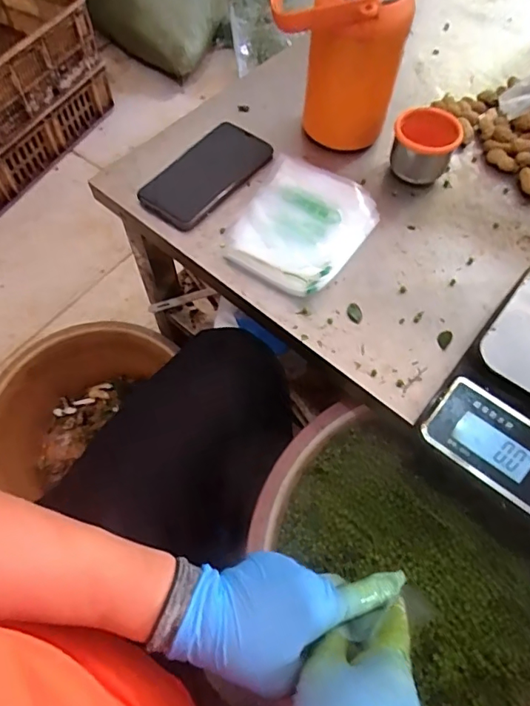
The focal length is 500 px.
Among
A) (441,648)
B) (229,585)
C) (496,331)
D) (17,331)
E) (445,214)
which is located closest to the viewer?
(229,585)

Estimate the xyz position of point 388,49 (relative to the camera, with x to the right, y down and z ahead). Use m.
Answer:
(0.121, -0.296, 0.493)

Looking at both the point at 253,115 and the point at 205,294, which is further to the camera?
the point at 205,294

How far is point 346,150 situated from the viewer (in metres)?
0.597

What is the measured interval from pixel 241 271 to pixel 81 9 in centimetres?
106.7

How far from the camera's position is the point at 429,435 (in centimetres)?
40.6

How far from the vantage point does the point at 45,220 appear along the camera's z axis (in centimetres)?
116.1

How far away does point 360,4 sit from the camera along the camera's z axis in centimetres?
45.2

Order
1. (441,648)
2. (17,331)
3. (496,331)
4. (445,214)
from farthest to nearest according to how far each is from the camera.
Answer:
(17,331) → (445,214) → (441,648) → (496,331)

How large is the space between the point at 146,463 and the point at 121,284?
641 mm

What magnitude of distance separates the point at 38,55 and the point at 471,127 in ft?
3.227

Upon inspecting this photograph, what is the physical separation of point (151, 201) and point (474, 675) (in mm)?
584

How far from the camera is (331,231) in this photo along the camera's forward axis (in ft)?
1.667

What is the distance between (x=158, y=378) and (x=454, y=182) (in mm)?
398

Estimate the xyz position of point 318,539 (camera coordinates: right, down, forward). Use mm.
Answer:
(52, 182, 491)

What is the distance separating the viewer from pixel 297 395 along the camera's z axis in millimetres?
654

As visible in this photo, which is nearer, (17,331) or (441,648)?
(441,648)

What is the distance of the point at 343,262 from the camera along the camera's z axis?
50.4 cm

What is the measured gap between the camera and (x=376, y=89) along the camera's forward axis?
0.532 metres

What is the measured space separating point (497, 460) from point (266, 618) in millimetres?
210

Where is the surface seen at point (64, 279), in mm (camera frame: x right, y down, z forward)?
(-443, -163, 1114)

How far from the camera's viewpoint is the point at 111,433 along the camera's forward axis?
505 millimetres

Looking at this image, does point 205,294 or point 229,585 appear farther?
point 205,294
